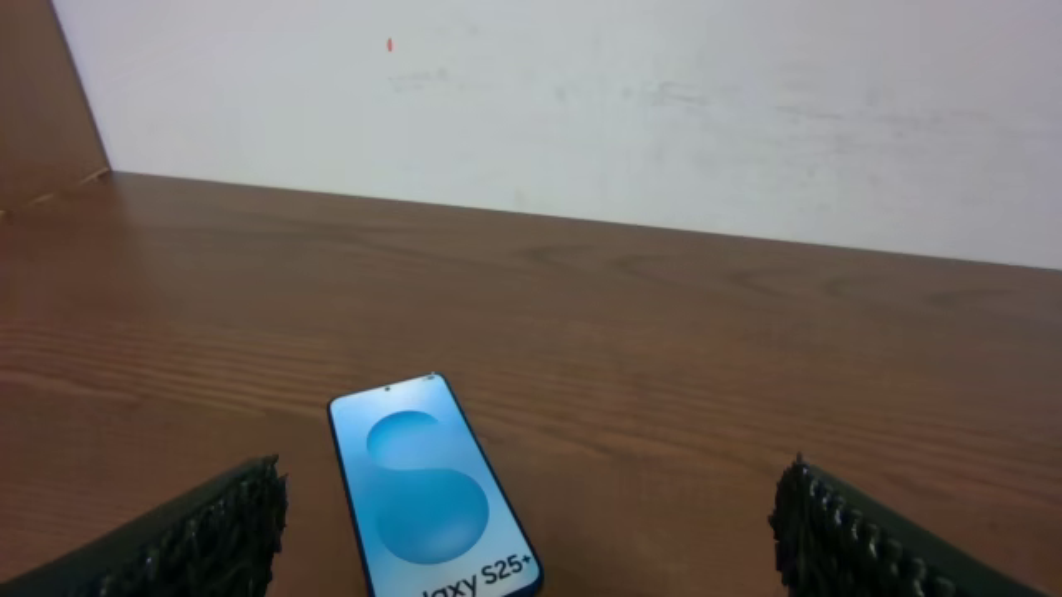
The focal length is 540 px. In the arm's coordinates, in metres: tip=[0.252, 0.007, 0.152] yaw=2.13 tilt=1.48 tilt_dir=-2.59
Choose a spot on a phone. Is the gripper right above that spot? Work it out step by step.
Phone: at (443, 546)
Spot straight below the gripper: below the image
Gap right in the image ≈ -0.030 m
Gap up in the image ≈ 0.090 m
Image right, in the arm's axes = (cos(yaw), sin(yaw)) = (cos(2.13), sin(2.13)) = (-0.531, 0.848)
Image up, in the arm's axes = (-sin(yaw), cos(yaw)) = (-0.848, -0.531)
Move = gap right × image right + gap up × image up = -0.030 × (-0.531, 0.848) + 0.090 × (-0.848, -0.531) = (-0.060, -0.073) m
Goal = tip + move = (0.252, 0.007) + (-0.060, -0.073) = (0.192, -0.066) m
Distance to move = √((-0.060)² + (-0.073)²) = 0.094 m
Lined up (within 0.02 m)? 0.094 ≥ 0.02, so no
